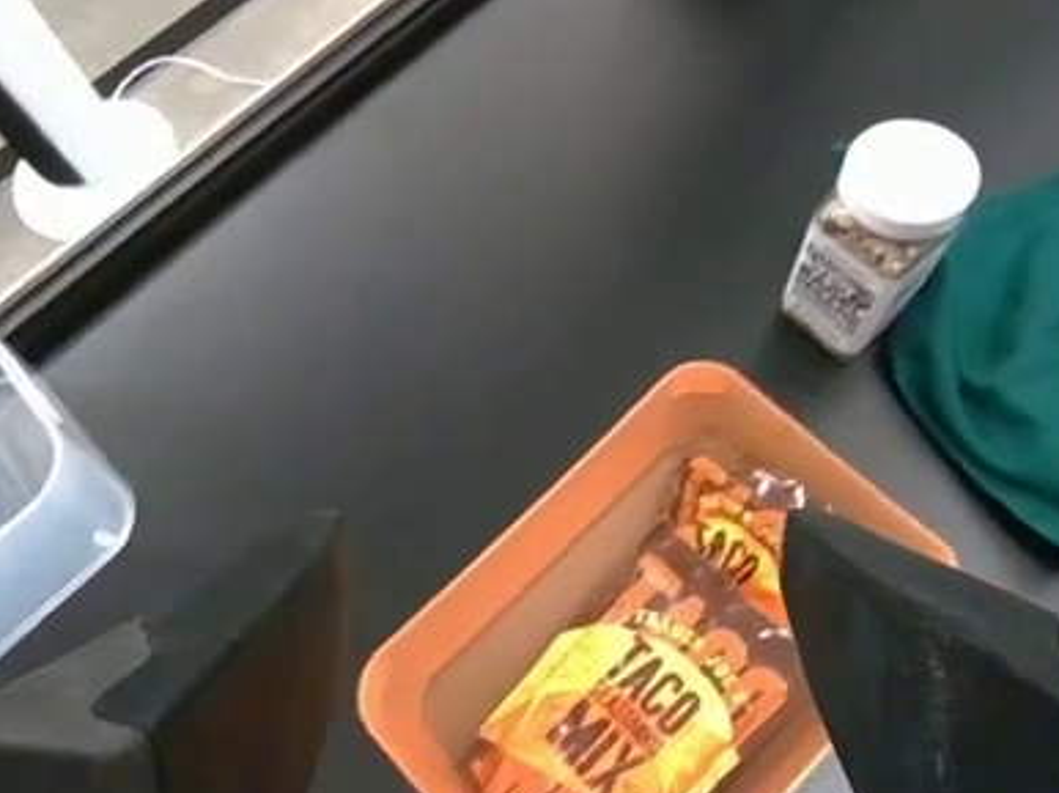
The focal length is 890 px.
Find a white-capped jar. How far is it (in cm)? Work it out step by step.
Location: (903, 193)
Edge pixels: (823, 203), (935, 266)
Span in pixels = √((935 - 823)² + (266 - 203)²) = 129 px
Physical span ≈ 4.9 cm
Depth = focal length · physical span / span in pixels = 890 · 4.9 / 129 = 33.8 cm
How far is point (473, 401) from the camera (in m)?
0.420
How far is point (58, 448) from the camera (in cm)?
34.5
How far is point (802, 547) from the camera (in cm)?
10.1
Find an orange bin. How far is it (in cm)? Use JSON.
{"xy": [440, 673], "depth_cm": 35.6}
